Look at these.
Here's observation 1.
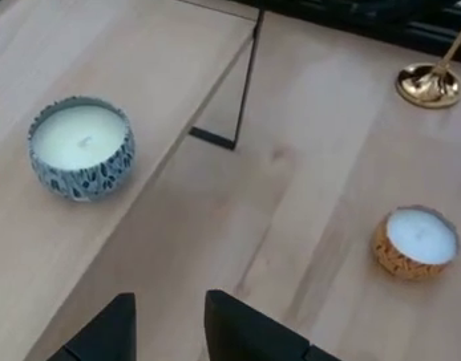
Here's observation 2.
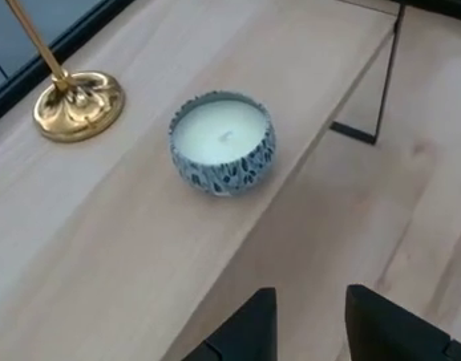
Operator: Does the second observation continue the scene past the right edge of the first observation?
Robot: no
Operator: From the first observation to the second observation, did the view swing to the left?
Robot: yes
